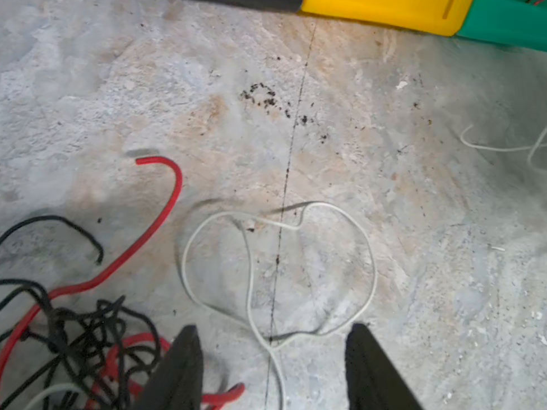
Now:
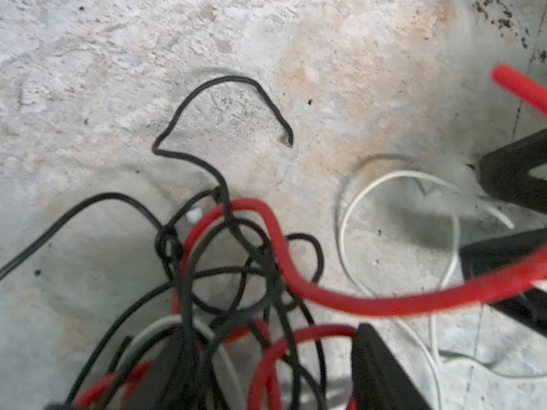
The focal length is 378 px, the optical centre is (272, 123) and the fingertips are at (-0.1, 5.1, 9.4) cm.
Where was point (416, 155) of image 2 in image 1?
[202, 236]
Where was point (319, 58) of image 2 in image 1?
[104, 179]
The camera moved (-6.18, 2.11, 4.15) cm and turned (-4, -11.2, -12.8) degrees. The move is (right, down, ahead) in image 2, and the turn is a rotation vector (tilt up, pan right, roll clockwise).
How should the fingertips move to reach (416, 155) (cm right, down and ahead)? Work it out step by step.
Same point in image 1: (202, 236)
Lens distortion: small
With the camera's turn undone = (202, 236) rotated by (4, 11.2, 12.8) degrees = (257, 196)
Shift in x = 257 - 416 = -159 px
Pixels from centre = 257 - 272 = -15 px
Depth = (focal length × move right - pixels from centre × move ahead) / shift = (378 × (-6.18) - (-15) × 4.15) / (-159) = (-2336.04 - (-62.25)) / (-159) = -2273.79 / (-159) = 14.3 cm
Right of the camera = (x - centre x) × depth / focal length = (416 - 272) × 14.3 / 378 = 5.4 cm
Down from the camera = (y - centre y) × depth / focal length = (155 - 123) × 14.3 / 378 = 1.2 cm
From the fingertips = (right, down, depth) - fingertips = (5.4, 1.2, 14.3) - (-0.1, 5.1, 9.4) = (5.5, -3.9, 4.9) cm
Between the fingers? no
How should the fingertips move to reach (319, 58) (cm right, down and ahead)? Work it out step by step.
Same point in image 1: (104, 179)
Lens distortion: small
With the camera's turn undone = (104, 179) rotated by (4, 11.2, 12.8) degrees = (182, 122)
Shift in x = 182 - 319 = -137 px
Pixels from centre = 182 - 272 = -90 px
Depth = (focal length × move right - pixels from centre × move ahead) / shift = (378 × (-6.18) - (-90) × 4.15) / (-137) = (-2336.04 - (-373.5)) / (-137) = -1962.54 / (-137) = 14.3 cm
Right of the camera ≈ 1.8 cm
Down from the camera ≈ -2.3 cm
From the fingertips = (right, down, depth) - fingertips = (1.8, -2.3, 14.3) - (-0.1, 5.1, 9.4) = (1.9, -7.4, 4.9) cm
Between the fingers? no
